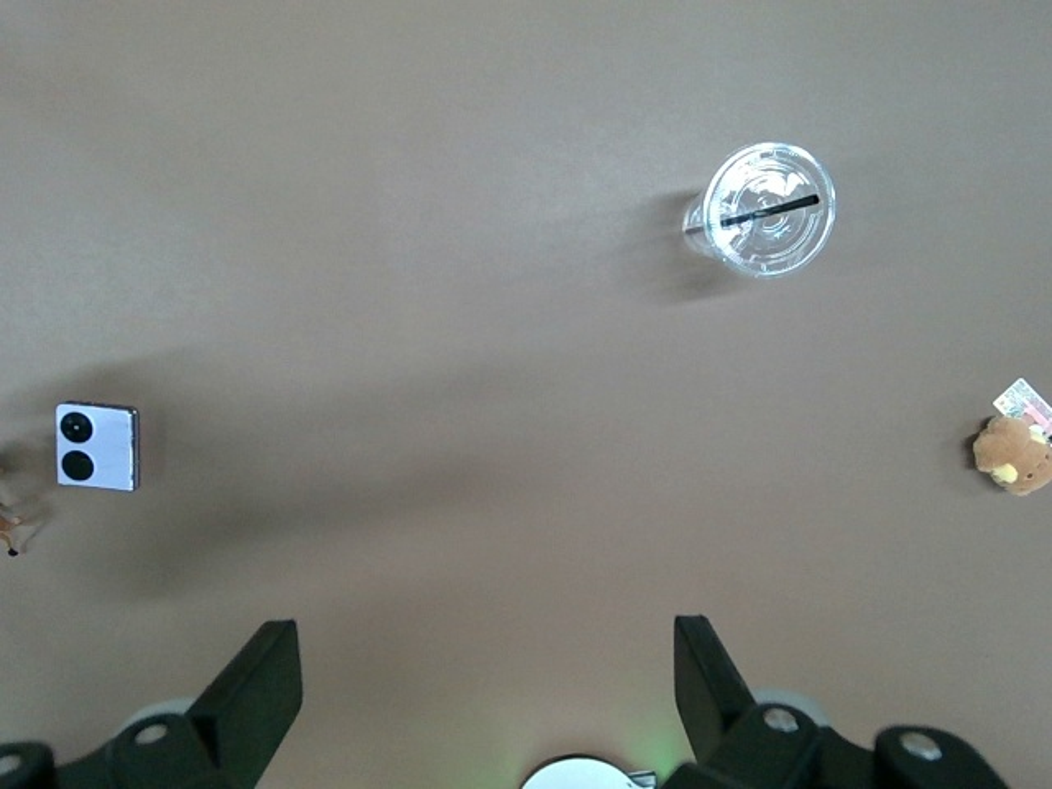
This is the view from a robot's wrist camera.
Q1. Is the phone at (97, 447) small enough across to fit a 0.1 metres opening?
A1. Yes.

